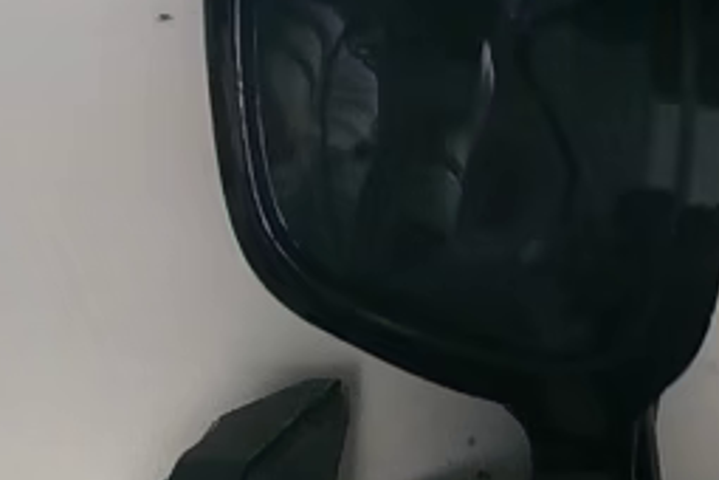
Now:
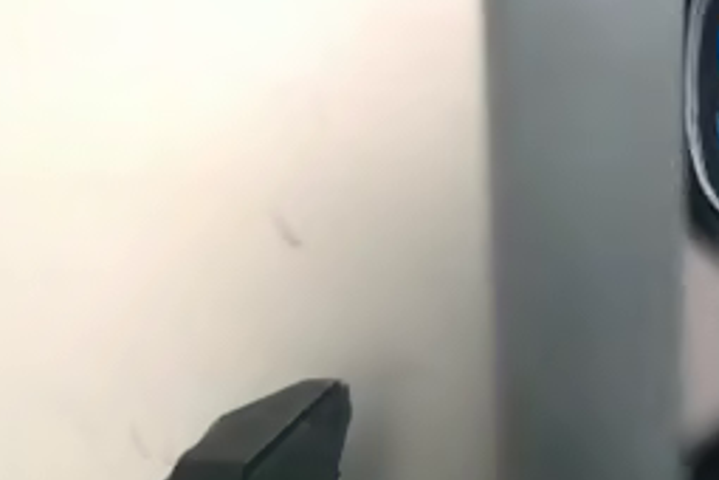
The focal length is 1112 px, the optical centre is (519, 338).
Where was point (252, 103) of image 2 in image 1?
out of view
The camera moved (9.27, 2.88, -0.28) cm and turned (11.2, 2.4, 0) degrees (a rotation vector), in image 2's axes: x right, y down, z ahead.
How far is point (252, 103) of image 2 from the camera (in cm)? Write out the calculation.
Match in image 1: out of view, so can't triangulate
Estimated depth: about 15.2 cm
